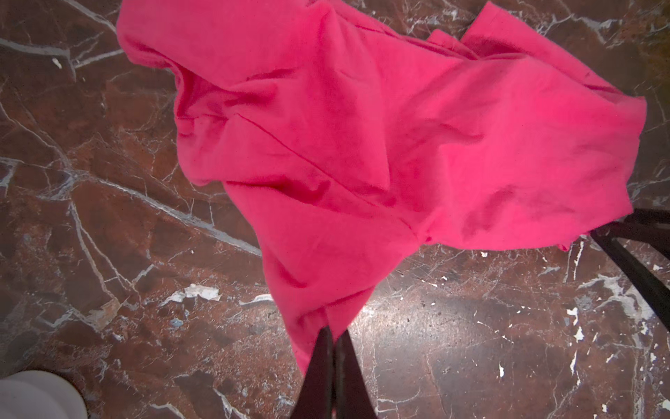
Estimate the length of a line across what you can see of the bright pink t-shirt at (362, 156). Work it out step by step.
Actual span ≈ 29.3 cm
Opposite edges: (241, 212), (576, 59)
Span in pixels = √((576 - 241)² + (212 - 59)²) = 368 px
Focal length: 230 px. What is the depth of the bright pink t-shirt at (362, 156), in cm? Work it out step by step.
Depth = focal length × actual span / span in pixels = 230 × 29.3 / 368 = 18.3 cm
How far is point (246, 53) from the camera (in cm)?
16.5
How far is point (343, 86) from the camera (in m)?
0.173
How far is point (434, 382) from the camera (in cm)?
23.1
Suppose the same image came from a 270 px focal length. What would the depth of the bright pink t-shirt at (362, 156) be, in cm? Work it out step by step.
Depth = focal length × actual span / span in pixels = 270 × 29.3 / 368 = 21.5 cm
